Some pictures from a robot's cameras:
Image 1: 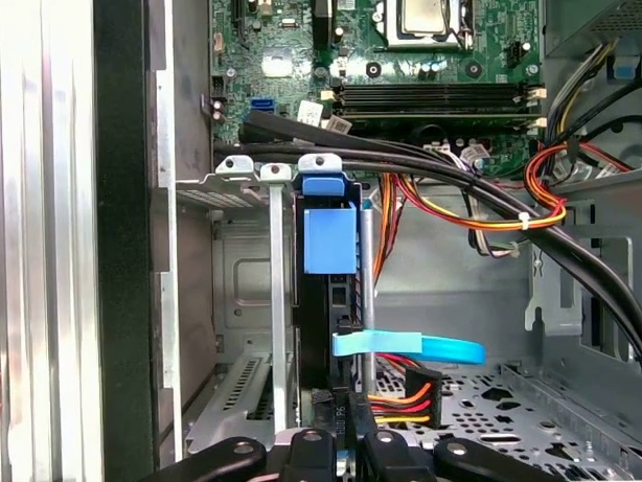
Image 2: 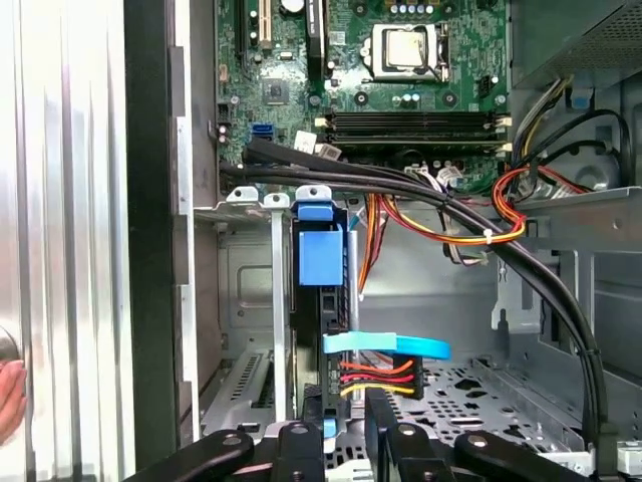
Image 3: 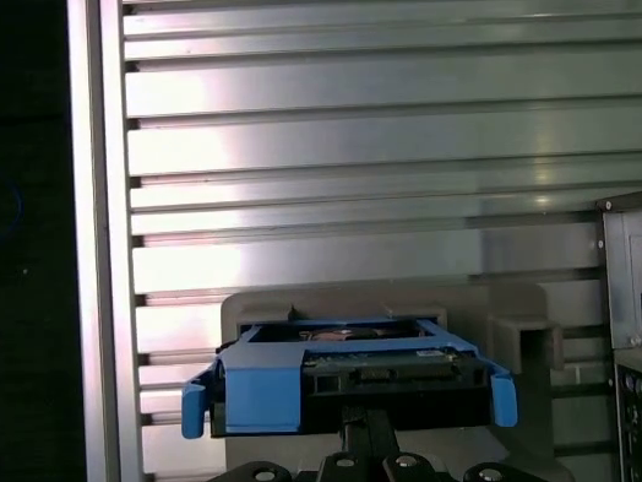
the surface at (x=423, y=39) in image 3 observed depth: 33 cm
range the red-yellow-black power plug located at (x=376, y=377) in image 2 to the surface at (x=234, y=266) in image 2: 19 cm
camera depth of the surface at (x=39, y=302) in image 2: 35 cm
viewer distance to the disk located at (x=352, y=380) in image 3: 17 cm
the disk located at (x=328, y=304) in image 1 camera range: 17 cm
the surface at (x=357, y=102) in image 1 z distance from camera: 30 cm
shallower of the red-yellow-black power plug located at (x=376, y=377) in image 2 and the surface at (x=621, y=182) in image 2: the red-yellow-black power plug located at (x=376, y=377) in image 2
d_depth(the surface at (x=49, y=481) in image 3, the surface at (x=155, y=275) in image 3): 76 cm
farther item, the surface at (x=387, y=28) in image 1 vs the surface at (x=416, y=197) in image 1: the surface at (x=387, y=28) in image 1
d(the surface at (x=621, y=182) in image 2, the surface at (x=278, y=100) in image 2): 30 cm
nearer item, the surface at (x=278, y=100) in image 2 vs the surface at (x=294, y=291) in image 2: the surface at (x=294, y=291) in image 2
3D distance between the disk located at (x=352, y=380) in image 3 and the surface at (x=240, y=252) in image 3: 17 cm
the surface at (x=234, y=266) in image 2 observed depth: 35 cm
